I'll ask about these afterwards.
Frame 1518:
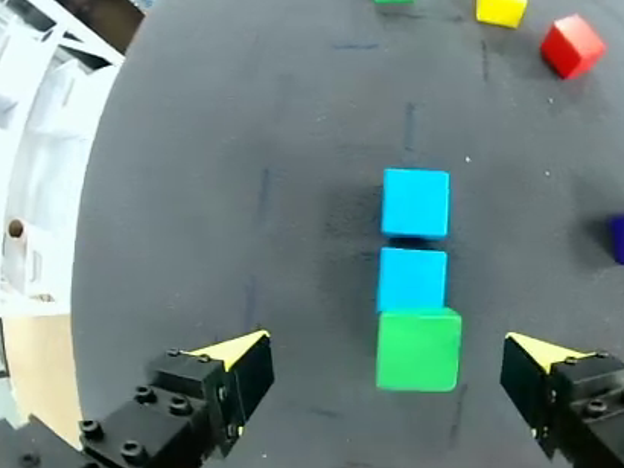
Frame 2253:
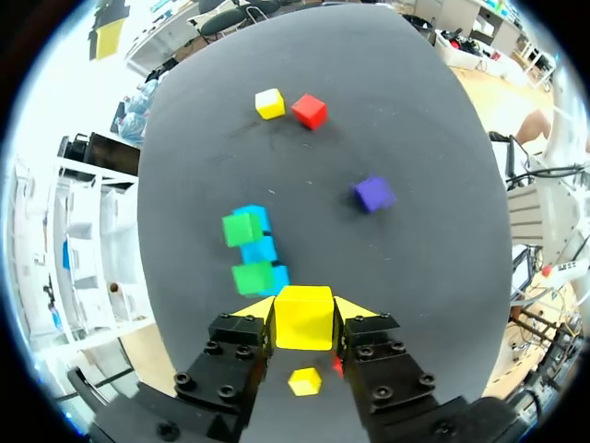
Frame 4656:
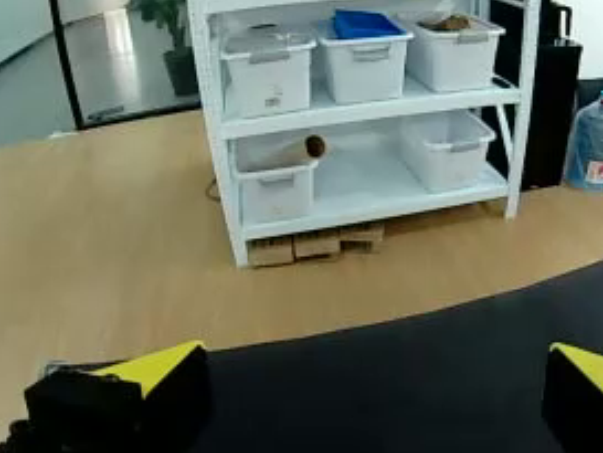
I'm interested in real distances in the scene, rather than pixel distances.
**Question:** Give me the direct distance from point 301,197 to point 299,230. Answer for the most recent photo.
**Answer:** 166mm.

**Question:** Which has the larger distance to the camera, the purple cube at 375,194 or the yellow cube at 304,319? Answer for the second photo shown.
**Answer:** The purple cube.

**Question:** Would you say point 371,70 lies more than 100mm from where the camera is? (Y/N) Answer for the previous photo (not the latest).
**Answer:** Y.

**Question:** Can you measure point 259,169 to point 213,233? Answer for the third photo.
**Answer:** 466mm.

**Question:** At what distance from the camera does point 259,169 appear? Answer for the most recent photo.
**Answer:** 1561mm.

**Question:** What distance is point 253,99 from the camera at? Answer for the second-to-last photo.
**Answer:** 257mm.

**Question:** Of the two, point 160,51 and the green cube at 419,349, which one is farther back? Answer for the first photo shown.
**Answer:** Point 160,51.

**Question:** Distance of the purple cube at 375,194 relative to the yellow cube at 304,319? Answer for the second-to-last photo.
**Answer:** 141mm.

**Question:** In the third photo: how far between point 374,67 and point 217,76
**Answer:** 491mm.

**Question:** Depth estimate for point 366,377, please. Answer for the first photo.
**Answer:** 169mm.

